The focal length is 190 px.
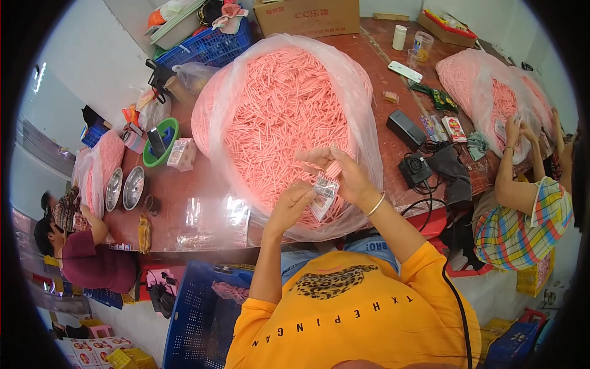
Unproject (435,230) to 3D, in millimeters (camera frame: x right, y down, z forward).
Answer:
(570, 188, 622)

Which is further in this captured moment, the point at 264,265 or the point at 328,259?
the point at 328,259

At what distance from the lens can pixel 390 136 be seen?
523 millimetres

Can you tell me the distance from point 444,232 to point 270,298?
125.4 centimetres

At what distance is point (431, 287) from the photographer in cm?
22.1

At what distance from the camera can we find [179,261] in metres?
1.237

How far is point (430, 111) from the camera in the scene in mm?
527

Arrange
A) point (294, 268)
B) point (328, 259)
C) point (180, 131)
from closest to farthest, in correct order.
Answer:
1. point (328, 259)
2. point (294, 268)
3. point (180, 131)

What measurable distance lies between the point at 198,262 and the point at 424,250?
0.814 meters

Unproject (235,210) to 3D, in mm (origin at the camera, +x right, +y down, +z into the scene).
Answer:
(-183, 72, 513)

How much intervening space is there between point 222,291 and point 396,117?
1.031 metres

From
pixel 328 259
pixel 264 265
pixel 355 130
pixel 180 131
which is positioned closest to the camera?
pixel 264 265

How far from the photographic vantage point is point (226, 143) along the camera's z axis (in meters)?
0.497

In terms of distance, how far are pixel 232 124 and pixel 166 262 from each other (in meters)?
1.424

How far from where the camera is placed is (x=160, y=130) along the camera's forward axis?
2.010 feet

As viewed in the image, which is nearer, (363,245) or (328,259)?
(328,259)

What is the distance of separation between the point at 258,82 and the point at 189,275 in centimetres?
80.0

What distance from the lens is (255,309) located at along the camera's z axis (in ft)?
1.109

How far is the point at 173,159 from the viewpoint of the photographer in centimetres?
55.8

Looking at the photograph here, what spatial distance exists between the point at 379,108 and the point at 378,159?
0.244 meters

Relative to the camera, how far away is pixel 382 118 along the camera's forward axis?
54.3 centimetres

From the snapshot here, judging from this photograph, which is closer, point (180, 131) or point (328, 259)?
point (328, 259)

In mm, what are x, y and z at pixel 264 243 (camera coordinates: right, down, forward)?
(-73, 123, 378)
